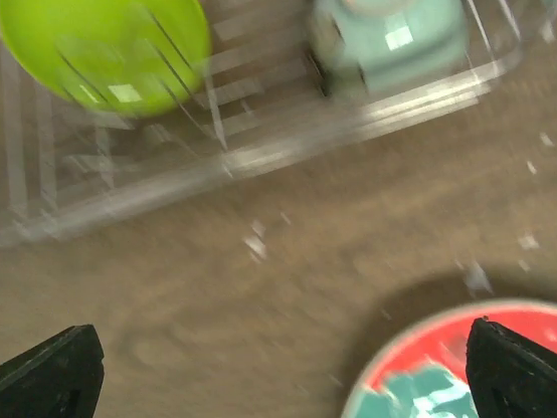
The distance between the lens and the spot at pixel (178,158) is 35.3cm.
The camera is separated from the spot at pixel (95,297) by 34.7cm.
The actual distance between the spot at pixel (490,144) and the bowl at (387,25) is close to 11.9cm.
The distance between the lens and the bowl at (387,25) is 24.1cm.
Measured in 3D, the distance from the spot at pixel (88,394) to the spot at pixel (95,297) is 28.4cm.
Of the spot at pixel (88,394) and the spot at pixel (142,277), the camera is farther from the spot at pixel (142,277).
distance from the spot at pixel (82,408) to the spot at pixel (142,277) is roughly 26.2cm
The spot at pixel (82,408) appears at a camera distance of 8.8cm.
